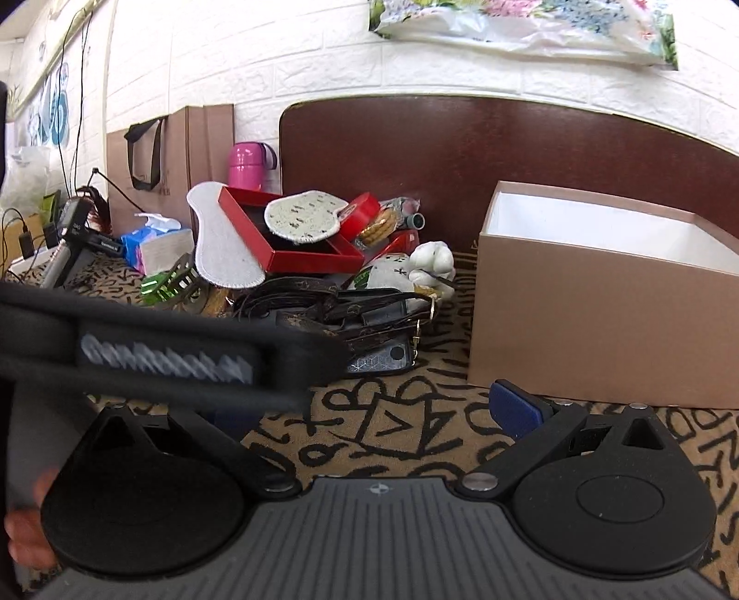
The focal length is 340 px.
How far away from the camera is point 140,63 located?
0.545 m

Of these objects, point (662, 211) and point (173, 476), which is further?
point (662, 211)

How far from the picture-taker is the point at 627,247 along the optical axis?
0.378m

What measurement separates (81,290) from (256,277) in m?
0.428

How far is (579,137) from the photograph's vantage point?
1.181 ft

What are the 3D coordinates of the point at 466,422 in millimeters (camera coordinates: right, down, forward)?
(57, 81, 210)

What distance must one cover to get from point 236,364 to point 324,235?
0.243 metres

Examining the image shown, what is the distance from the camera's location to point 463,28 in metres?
0.361

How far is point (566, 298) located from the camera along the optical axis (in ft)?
0.635

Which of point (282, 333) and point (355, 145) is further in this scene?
point (355, 145)

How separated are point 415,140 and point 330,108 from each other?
0.145 m

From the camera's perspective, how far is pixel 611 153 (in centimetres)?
34.9

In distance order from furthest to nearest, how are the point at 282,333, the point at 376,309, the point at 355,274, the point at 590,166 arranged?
the point at 590,166
the point at 355,274
the point at 376,309
the point at 282,333

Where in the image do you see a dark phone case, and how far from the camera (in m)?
[384,360], 0.264 m

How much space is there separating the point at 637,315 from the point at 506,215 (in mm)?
277

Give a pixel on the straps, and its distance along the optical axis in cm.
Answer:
(333, 304), 26.6 cm

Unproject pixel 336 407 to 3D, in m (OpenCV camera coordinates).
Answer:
(-0.029, 0.075, 0.227)

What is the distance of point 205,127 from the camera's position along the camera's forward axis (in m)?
0.486

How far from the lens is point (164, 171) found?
51.6cm
